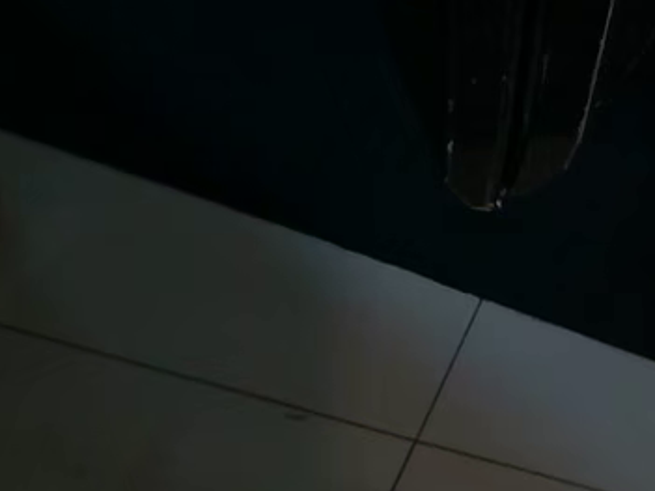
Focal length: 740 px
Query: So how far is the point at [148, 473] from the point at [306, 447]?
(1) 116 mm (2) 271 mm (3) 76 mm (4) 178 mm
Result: 4
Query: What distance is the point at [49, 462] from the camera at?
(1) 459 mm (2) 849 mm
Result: 2
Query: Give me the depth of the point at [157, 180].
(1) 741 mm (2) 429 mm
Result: 1
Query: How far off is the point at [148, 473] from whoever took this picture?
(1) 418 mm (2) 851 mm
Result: 2
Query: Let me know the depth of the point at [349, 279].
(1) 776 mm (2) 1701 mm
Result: 1
